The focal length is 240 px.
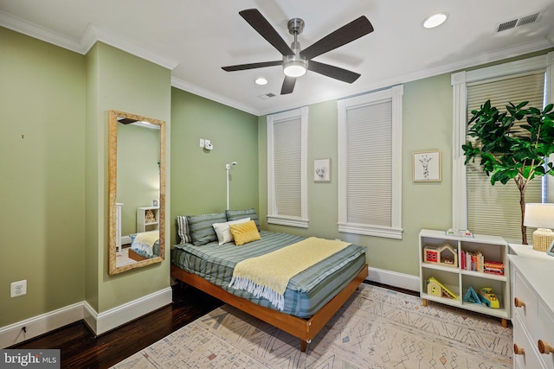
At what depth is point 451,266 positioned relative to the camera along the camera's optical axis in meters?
2.60

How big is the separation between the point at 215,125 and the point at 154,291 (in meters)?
2.48

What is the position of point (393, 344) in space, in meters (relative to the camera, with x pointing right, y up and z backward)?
(1.03, -1.41, -2.08)

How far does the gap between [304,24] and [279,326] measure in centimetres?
267

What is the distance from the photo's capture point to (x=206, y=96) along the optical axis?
3.62 metres

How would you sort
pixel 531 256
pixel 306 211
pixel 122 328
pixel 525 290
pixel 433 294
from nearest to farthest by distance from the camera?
pixel 525 290 → pixel 531 256 → pixel 122 328 → pixel 433 294 → pixel 306 211

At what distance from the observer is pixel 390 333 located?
87.8 inches

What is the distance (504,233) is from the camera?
257 cm

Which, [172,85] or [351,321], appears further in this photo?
[172,85]

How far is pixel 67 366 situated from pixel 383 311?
289cm

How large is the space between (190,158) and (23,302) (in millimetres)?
2212

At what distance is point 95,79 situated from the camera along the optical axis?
227cm

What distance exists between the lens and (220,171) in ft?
12.8

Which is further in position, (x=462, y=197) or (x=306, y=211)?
(x=306, y=211)

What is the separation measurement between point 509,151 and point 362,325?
2.22 m

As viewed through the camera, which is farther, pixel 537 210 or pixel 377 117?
pixel 377 117

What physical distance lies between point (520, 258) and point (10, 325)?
4003 mm

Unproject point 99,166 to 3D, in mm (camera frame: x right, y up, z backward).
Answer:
(-1701, 174, -2252)

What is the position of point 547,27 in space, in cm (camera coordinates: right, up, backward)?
(247, 144, -215)

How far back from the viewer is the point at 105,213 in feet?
7.48

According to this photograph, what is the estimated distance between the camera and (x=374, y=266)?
338 centimetres

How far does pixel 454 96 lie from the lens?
279cm

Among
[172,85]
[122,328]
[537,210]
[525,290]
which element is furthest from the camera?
[172,85]
